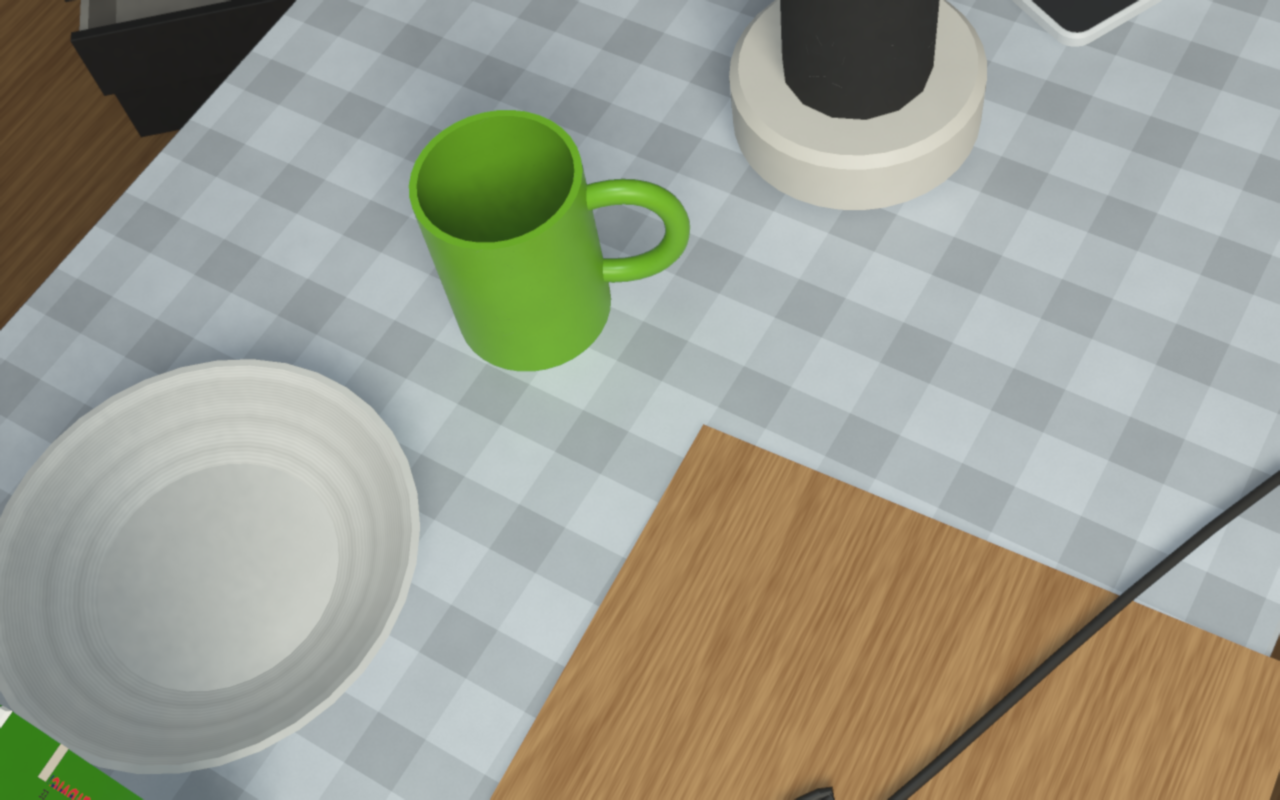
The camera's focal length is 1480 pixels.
Input: What's the depth to the mug near (x=544, y=269)?
1) 62.4 in
2) 21.6 in
3) 43.8 in
4) 30.8 in
Output: 2
Input: How far away does the plate near (x=203, y=565) sit from the point where this was shot?
1) 22.5 in
2) 14.8 in
Output: 1
Input: Compute the depth of the spot at pixel (x=570, y=578) in camera coordinates.
1) 21.9 in
2) 32.6 in
3) 9.9 in
4) 14.7 in
Output: 1
Input: Is the distance from the camera to the spot at pixel (x=173, y=156) smaller than the distance from the camera to the spot at pixel (x=377, y=537)?
1) No
2) Yes
Output: 1
Input: I want to know how far the spot at pixel (x=726, y=618) is from the camera.
1) 21.3 in
2) 32.8 in
Output: 1
